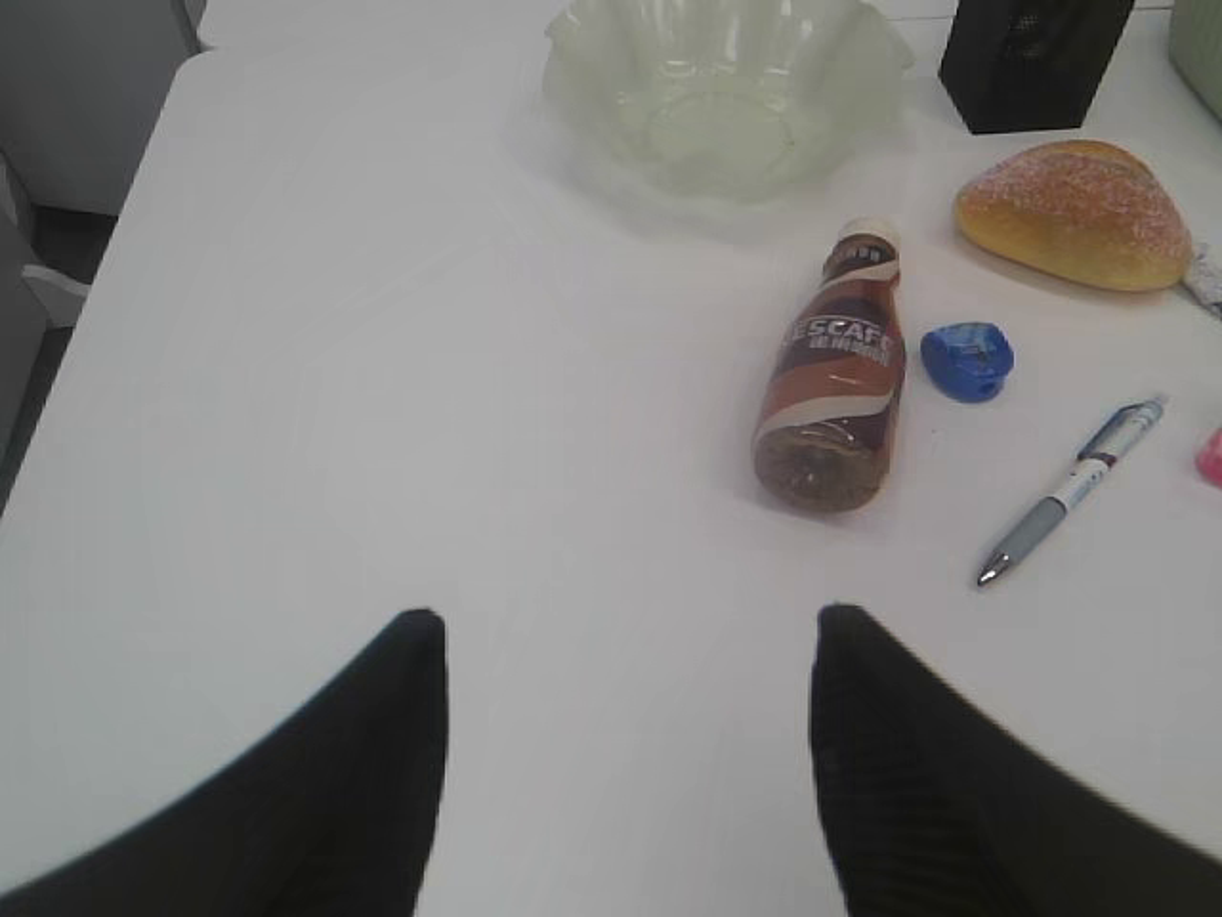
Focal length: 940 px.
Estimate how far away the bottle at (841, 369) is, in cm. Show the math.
Actual size ≈ 5.4 cm
Edges: (779, 354), (903, 385)
Size in pixels = √((903 − 779)² + (385 − 354)²) = 128 px
Depth = focal length × actual size / size in pixels = 940 × 5.4 / 128 = 39.7 cm
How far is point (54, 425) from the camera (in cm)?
46.0
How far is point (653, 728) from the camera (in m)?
0.359
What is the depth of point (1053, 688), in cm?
36.7
